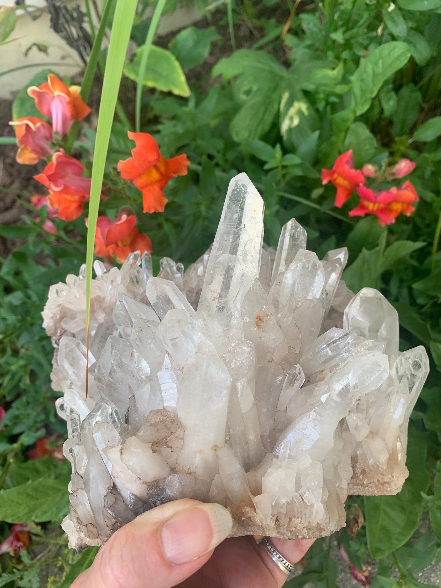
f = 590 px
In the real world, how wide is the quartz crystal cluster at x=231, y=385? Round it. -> 5 inches
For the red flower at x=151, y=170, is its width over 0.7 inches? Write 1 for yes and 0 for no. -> 1
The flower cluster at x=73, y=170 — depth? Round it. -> 11 inches
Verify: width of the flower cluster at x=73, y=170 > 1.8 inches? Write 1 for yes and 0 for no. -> 1
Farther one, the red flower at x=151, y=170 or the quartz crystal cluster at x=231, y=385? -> The red flower
